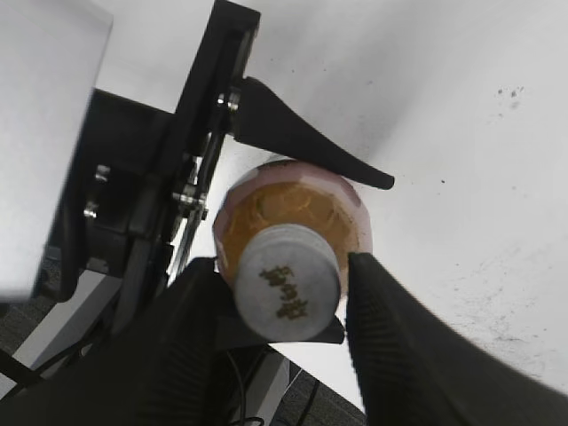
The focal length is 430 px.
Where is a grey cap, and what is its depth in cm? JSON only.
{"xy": [287, 281], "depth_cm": 10.9}
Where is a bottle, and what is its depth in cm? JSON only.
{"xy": [275, 217], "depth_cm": 14.5}
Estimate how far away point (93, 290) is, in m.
0.743
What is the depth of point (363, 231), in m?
0.167
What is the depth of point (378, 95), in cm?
31.4
